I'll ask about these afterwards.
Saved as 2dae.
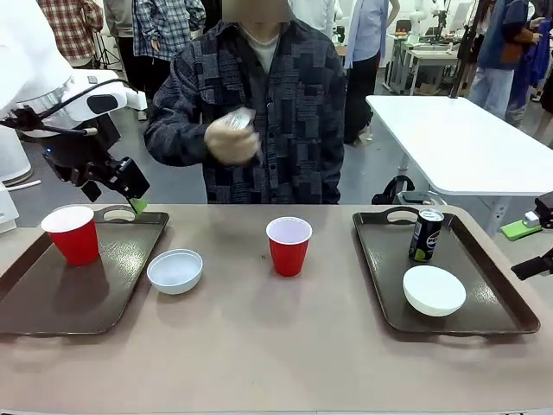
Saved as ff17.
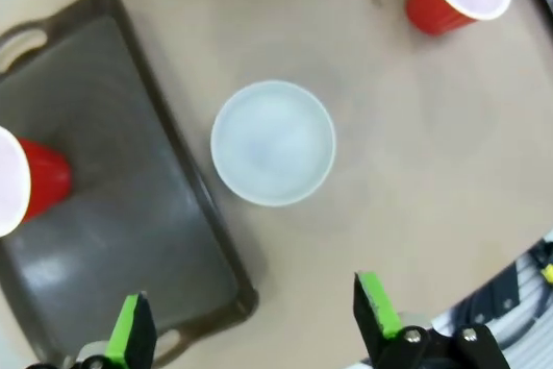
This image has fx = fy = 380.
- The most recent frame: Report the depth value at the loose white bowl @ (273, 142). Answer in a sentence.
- The loose white bowl @ (273, 142) sits 38.4cm from the camera.
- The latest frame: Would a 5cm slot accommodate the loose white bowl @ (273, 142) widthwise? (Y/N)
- N
